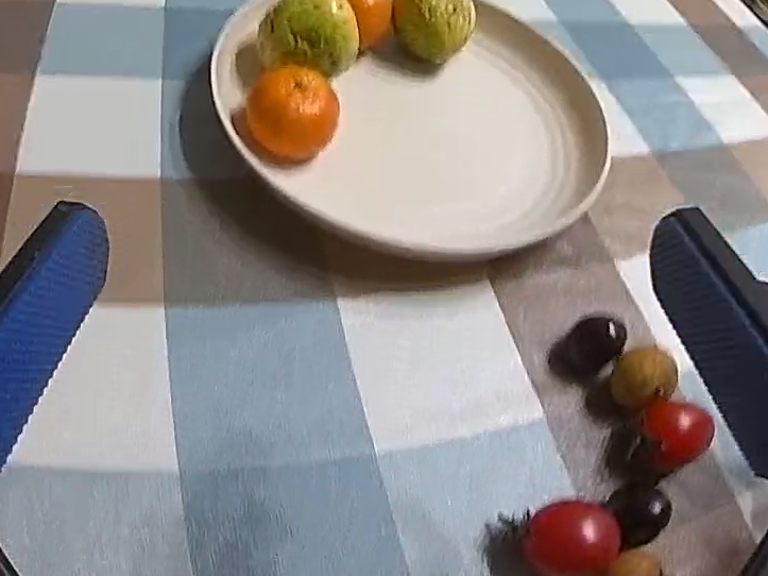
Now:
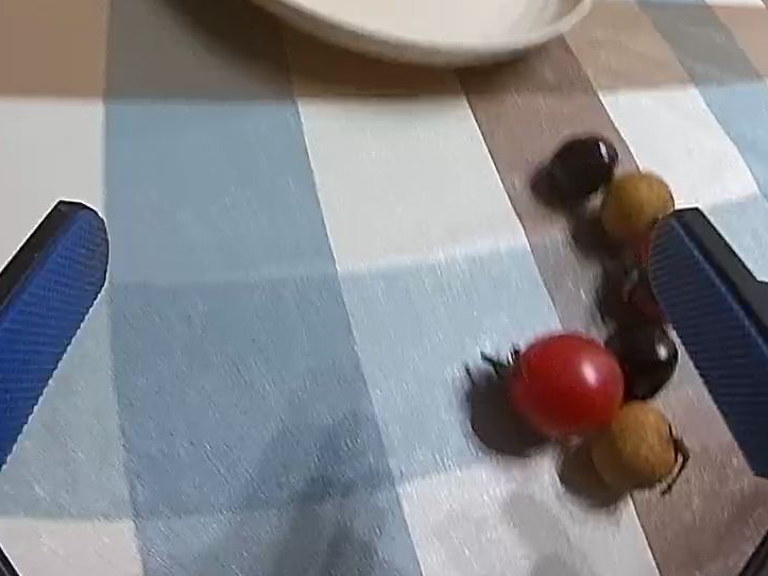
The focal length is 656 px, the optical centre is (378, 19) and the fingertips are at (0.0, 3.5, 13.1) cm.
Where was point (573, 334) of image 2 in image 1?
[579, 499]
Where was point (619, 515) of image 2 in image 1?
out of view
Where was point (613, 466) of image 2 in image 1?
out of view
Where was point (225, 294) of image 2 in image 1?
[278, 475]
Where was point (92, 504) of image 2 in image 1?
out of view
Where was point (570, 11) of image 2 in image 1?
[591, 188]
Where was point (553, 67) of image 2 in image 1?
[572, 241]
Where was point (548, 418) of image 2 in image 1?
[554, 567]
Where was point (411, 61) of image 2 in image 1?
[440, 257]
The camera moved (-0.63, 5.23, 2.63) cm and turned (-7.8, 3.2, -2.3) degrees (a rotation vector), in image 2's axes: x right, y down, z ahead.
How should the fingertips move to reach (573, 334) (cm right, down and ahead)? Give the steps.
In image 1: (579, 499)
Lens distortion: too large to triangulate
Depth: about 18.2 cm
Right of the camera: about 6.1 cm
Down from the camera: about 9.9 cm
From the fingertips = (right, down, depth) - fingertips = (6.1, 9.9, 18.2) - (0.0, 3.5, 13.1) = (6.1, 6.4, 5.1) cm
Between the fingers? no
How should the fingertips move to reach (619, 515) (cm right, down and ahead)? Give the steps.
In image 1: out of view, so can't triangulate
Depth: about 15.7 cm
Right of the camera: about 7.9 cm
Down from the camera: about 16.2 cm
From the fingertips = (right, down, depth) - fingertips = (7.9, 16.2, 15.7) - (0.0, 3.5, 13.1) = (7.9, 12.7, 2.6) cm
Between the fingers? no
